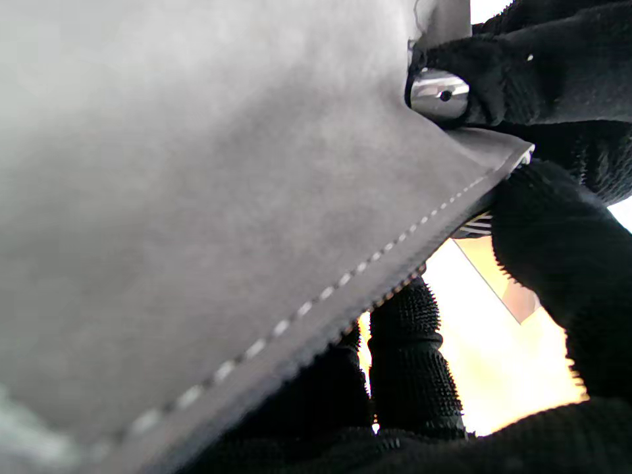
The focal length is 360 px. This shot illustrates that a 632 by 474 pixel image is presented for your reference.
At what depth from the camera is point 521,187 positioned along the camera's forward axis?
7.6 cm

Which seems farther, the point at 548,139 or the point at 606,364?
the point at 548,139

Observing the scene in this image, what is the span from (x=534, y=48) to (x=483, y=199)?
1.64 inches

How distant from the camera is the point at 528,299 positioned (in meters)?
0.69

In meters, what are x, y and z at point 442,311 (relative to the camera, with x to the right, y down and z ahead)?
(0.210, 0.123, 0.588)

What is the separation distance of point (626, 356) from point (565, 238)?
22 millimetres

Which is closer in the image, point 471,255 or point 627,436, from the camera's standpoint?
point 627,436

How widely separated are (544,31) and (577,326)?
73 millimetres

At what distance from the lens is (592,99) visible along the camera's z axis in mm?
85

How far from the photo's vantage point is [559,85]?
86 millimetres

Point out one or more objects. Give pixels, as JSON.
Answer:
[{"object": "pouch", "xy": [174, 197]}]

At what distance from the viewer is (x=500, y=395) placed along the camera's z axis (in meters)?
0.55

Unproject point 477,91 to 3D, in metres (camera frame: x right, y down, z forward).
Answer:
(0.042, -0.038, 0.091)

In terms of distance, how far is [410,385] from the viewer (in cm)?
9.8

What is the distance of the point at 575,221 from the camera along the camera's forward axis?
6.6 cm

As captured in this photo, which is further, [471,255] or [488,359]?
[471,255]

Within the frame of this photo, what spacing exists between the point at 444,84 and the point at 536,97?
2.3 cm

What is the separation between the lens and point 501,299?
658 mm
